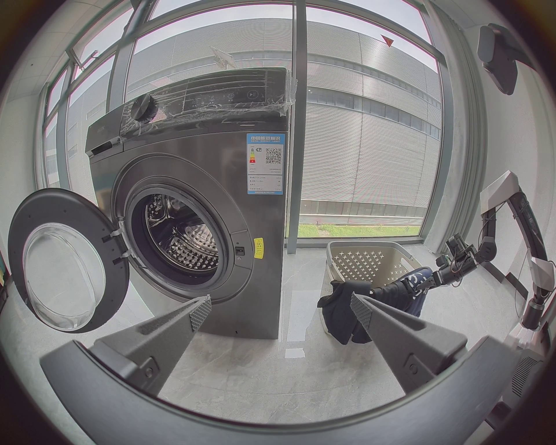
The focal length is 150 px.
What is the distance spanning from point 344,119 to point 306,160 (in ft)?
1.329

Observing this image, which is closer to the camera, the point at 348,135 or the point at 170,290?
the point at 170,290

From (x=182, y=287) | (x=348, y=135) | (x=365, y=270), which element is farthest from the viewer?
(x=348, y=135)

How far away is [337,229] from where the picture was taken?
48.11 inches

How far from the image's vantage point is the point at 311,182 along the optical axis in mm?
1052

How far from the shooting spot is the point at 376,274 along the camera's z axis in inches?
25.91

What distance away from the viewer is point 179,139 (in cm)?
23.2

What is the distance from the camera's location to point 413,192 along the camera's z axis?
108.5 cm

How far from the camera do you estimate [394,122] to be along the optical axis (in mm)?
847

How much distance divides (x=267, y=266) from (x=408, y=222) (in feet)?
5.278

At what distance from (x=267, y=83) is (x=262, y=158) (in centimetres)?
13.2

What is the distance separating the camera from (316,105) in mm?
823

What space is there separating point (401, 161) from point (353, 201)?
562mm

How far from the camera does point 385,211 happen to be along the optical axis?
3.821 feet

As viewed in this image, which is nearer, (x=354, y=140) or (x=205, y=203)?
(x=205, y=203)

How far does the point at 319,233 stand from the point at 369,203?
502mm

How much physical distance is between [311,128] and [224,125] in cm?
87.3

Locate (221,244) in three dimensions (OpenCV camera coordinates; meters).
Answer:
(-0.129, 0.052, 0.331)

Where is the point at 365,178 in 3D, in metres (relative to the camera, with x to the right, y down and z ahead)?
(0.673, -0.337, 1.038)

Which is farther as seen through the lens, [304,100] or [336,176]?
[336,176]

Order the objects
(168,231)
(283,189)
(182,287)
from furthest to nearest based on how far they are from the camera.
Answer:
(168,231)
(182,287)
(283,189)

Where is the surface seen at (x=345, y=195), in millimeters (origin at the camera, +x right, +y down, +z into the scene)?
(527, -206, 1096)

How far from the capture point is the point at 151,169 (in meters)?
0.261
